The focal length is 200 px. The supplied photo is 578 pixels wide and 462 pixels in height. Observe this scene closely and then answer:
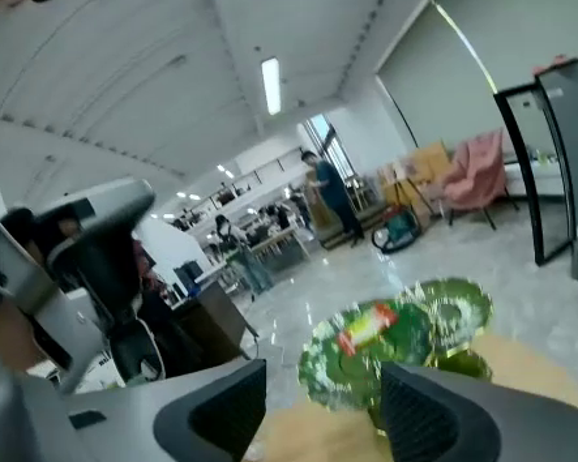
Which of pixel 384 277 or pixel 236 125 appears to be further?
pixel 236 125

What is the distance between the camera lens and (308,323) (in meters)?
1.672

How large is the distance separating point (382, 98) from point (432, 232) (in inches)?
100.21

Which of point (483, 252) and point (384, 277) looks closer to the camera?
point (483, 252)

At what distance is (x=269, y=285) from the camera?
11.500 ft

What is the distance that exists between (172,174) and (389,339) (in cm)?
441.7

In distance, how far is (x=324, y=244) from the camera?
3.978m

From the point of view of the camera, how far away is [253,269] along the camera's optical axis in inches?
135.18

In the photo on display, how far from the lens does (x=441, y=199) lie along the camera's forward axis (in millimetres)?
2332

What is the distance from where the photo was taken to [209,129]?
126.18 inches

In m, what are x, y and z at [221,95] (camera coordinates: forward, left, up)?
(2.557, 0.974, 1.898)

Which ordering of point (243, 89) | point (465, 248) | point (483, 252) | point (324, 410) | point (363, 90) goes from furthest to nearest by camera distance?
point (363, 90) > point (243, 89) > point (465, 248) > point (483, 252) > point (324, 410)

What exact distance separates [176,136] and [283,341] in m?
3.244

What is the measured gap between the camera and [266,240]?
381.4 cm

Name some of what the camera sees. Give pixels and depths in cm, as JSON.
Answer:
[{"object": "dishes", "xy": [388, 336], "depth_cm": 20.0}]

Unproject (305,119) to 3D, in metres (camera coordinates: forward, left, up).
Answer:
(3.998, -0.305, 2.363)

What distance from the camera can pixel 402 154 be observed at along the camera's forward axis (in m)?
3.179

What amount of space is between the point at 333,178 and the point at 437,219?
1602 mm
